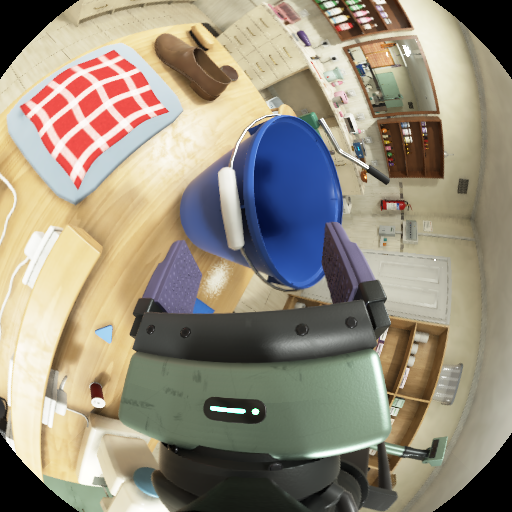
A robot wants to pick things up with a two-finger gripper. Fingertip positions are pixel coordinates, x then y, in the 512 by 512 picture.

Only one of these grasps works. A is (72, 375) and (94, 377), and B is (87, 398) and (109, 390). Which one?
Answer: B

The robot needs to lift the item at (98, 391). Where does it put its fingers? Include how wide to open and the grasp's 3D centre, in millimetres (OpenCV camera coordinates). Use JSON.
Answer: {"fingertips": [[86, 393], [107, 394]], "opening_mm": 52, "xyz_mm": [-343, 297, 219]}

